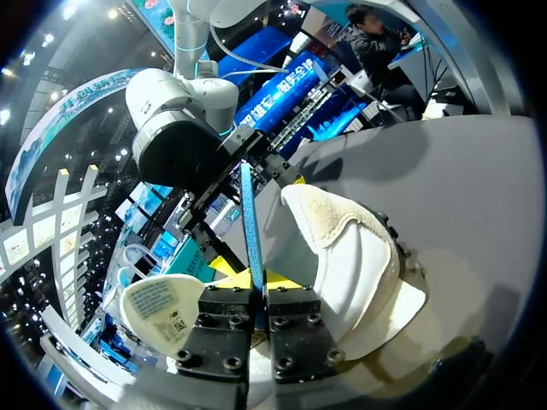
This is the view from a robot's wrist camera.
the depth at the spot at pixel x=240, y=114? About 6.4 ft
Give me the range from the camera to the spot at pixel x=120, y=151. About 14.3 ft
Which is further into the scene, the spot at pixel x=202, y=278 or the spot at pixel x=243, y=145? The spot at pixel x=202, y=278
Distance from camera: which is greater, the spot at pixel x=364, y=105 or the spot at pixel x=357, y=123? The spot at pixel x=357, y=123
